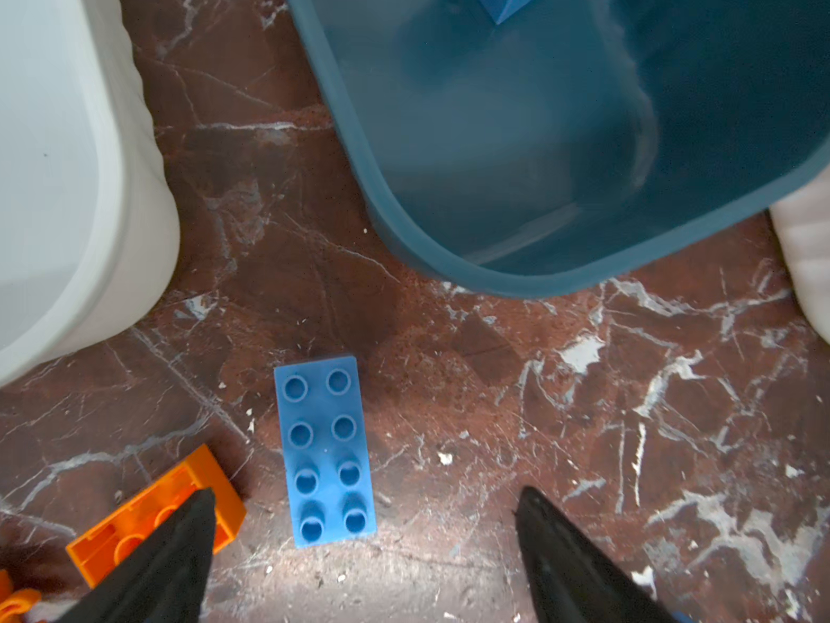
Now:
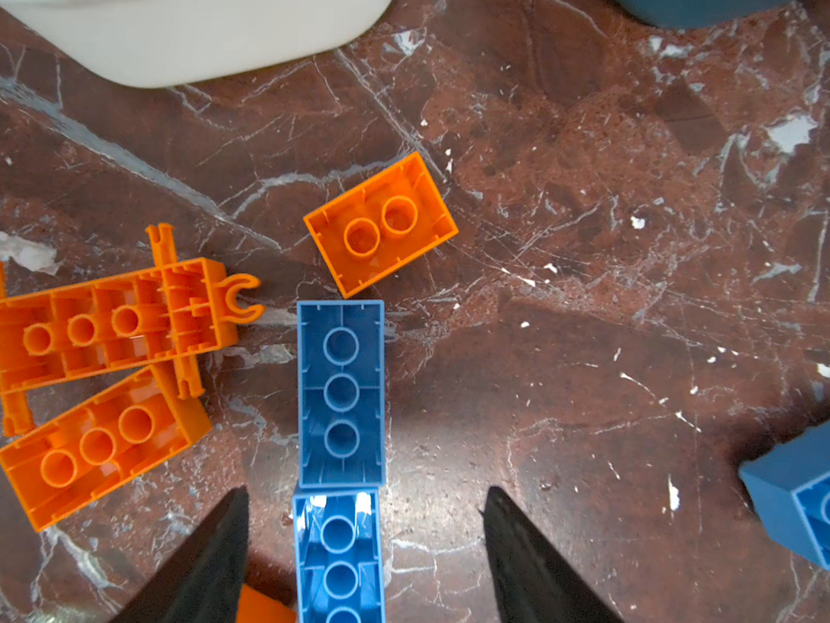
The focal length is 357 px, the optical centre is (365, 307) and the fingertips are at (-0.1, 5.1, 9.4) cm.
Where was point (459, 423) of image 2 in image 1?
out of view
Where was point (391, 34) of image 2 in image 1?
[182, 300]
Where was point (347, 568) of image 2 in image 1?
out of view
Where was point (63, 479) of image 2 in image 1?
out of view
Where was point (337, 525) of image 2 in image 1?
out of view
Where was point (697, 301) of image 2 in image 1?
[511, 528]
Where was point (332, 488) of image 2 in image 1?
out of view
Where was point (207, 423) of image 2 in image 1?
out of view
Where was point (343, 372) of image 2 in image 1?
out of view
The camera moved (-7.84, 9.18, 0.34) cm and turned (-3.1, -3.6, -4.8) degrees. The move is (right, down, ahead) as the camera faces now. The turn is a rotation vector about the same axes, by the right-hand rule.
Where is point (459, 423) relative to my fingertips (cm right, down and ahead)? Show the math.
Match in image 1: out of view, so can't triangulate
Estimated depth ≈ 15.5 cm
Right of the camera ≈ 4.1 cm
Down from the camera ≈ 4.7 cm
Offset = (right, down, depth) − fingertips = (4.1, 4.7, 15.5) − (-0.1, 5.1, 9.4) = (4.2, -0.4, 6.1) cm
Between the fingers? no
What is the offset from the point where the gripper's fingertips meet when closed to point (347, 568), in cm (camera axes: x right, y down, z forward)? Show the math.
Match in image 1: out of view, so can't triangulate
Estimated depth ≈ 13.4 cm
Right of the camera ≈ -0.7 cm
Down from the camera ≈ 9.2 cm
Offset = (right, down, depth) − fingertips = (-0.7, 9.2, 13.4) − (-0.1, 5.1, 9.4) = (-0.6, 4.1, 4.0) cm
Between the fingers? no
